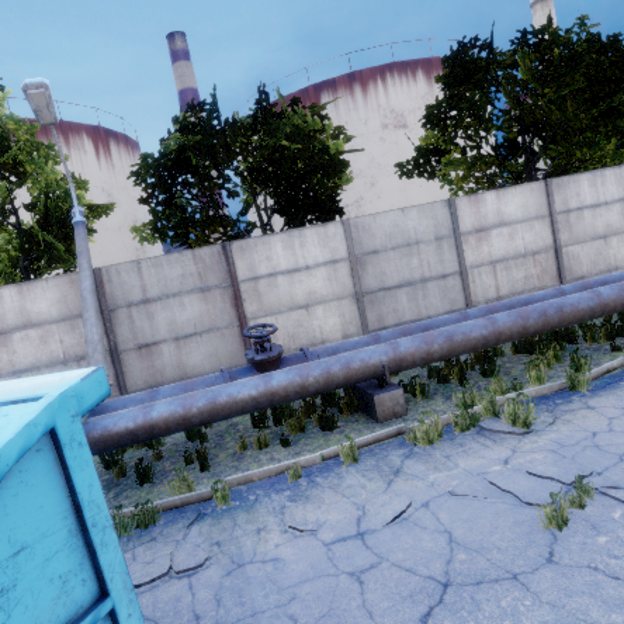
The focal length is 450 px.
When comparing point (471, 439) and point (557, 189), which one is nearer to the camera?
point (471, 439)

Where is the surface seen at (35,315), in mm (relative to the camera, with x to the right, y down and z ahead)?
(-5828, 65, 8944)

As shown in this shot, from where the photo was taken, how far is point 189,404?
7.16m

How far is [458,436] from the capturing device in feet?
23.7

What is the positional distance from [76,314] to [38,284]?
0.98 metres

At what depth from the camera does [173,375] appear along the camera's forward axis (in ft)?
32.6

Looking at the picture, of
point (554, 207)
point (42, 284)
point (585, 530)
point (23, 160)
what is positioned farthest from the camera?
point (23, 160)

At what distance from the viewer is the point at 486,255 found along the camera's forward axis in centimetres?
1210

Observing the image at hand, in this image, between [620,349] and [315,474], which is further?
[620,349]

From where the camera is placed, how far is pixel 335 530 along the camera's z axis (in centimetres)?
540

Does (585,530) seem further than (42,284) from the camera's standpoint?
No

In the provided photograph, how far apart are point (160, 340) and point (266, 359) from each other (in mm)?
2976

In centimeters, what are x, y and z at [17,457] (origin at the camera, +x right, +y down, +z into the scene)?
(-125, 61, 181)

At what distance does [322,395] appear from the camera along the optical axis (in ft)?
30.4

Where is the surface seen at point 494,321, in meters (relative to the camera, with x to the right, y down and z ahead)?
(3.35, 0.14, 8.80)

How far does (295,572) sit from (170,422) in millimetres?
3186

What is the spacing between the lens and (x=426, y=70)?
77.9 m

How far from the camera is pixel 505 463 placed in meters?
6.28

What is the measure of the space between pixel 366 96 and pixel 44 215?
73903mm

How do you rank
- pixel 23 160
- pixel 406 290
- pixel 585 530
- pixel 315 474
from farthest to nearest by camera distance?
1. pixel 23 160
2. pixel 406 290
3. pixel 315 474
4. pixel 585 530

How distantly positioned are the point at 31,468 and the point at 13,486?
12 cm

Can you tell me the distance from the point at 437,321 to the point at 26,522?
28.2ft

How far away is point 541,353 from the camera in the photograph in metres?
10.3
